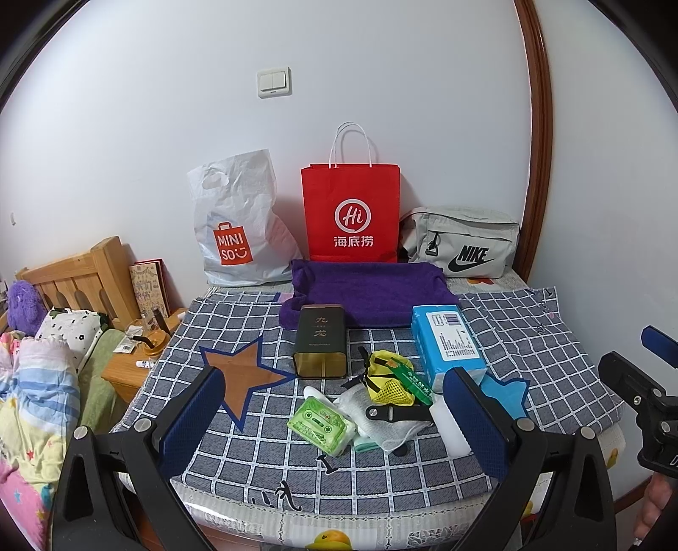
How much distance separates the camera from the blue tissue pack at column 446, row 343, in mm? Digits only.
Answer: 375
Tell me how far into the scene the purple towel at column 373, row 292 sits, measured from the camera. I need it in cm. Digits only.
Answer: 59.7
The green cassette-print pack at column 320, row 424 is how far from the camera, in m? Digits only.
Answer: 0.298
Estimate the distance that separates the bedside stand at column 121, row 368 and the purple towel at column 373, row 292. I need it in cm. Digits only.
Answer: 79.7
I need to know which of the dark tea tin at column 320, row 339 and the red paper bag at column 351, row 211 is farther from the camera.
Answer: red paper bag
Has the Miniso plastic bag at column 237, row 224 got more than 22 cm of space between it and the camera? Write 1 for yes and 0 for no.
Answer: 1
